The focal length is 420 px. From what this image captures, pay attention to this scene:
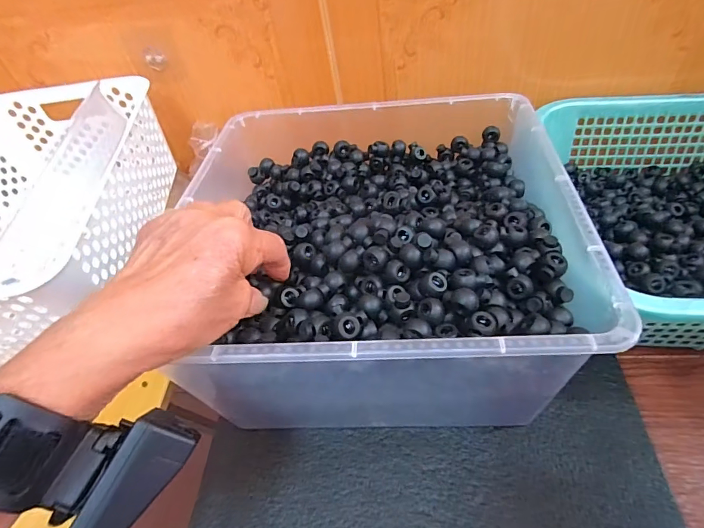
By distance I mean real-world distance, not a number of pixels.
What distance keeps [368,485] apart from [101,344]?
21.4 cm

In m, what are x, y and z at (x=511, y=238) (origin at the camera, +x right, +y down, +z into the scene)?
(0.118, -0.019, 0.303)

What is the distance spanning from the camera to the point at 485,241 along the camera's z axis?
0.30 meters

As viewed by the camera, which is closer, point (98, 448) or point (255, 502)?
point (98, 448)

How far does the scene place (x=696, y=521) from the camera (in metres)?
0.27

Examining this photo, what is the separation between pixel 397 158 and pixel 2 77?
18.97 inches

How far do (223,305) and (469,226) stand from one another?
7.28 inches

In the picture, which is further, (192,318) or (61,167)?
(61,167)

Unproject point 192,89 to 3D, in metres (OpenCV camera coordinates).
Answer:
(-0.192, -0.214, 0.531)

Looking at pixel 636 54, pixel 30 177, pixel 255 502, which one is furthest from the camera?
pixel 30 177

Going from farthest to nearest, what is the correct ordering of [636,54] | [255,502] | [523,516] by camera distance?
1. [636,54]
2. [255,502]
3. [523,516]

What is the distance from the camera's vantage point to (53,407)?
0.576 ft

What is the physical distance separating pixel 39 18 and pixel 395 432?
1.888 ft

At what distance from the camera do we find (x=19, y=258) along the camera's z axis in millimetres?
512

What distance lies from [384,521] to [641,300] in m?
0.24

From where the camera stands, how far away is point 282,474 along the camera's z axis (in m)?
0.33

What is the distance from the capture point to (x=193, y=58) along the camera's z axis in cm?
50.1

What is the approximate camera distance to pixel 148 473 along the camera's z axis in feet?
0.66

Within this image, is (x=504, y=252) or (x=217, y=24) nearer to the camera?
(x=504, y=252)

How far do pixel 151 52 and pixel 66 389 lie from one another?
0.45m

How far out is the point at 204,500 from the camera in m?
0.32

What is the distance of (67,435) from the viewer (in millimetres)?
181

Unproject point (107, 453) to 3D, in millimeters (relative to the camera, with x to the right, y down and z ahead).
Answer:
(-107, 84, 195)
